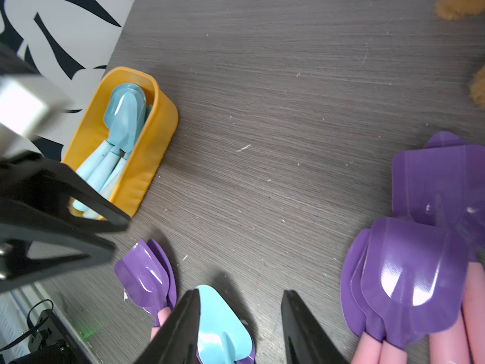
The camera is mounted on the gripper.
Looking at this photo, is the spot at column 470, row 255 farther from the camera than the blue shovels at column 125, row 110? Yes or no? no
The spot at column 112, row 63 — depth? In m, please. roughly 0.497 m
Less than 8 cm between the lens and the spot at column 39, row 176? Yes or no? no
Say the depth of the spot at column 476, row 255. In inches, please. roughly 7.1 in
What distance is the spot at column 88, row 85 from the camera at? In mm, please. roughly 526 mm
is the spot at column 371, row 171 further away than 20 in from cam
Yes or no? no
